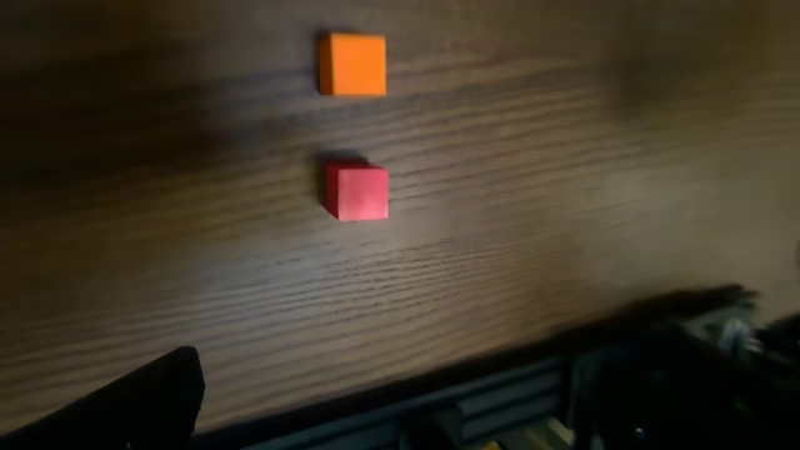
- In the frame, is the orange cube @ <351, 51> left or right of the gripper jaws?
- Left
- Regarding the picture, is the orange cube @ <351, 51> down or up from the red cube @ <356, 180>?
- Up
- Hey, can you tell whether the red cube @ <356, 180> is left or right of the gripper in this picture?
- Left
